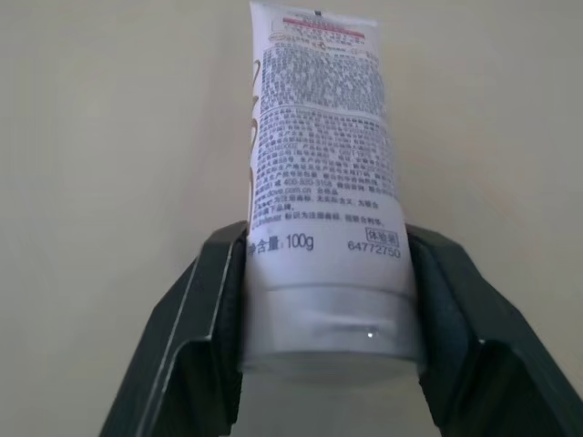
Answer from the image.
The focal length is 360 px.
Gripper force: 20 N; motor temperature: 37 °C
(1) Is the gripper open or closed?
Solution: It is partly open, with its fingers on either side of the tube.
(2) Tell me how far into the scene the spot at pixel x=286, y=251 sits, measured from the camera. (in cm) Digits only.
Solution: 7.2
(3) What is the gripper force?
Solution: 20 N
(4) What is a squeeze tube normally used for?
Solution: It holds a paste or cream that is squeezed out in small amounts.
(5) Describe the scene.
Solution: A white tube covered in small printed text is between two dark gripper fingers, with its cap end towards the camera. The background is a plain, pale beige surface.
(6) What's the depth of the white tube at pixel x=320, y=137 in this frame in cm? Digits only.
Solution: 8.8
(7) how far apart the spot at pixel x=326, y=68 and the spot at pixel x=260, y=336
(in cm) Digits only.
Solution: 7.8
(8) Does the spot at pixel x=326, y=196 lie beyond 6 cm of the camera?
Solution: Yes.
